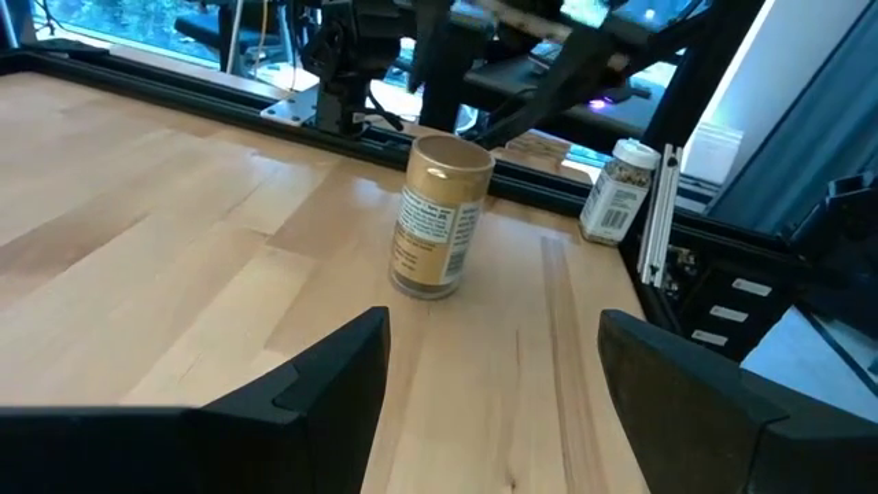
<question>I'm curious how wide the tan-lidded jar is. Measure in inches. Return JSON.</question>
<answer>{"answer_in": 2.1}</answer>
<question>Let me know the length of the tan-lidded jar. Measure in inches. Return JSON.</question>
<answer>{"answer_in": 4.8}</answer>
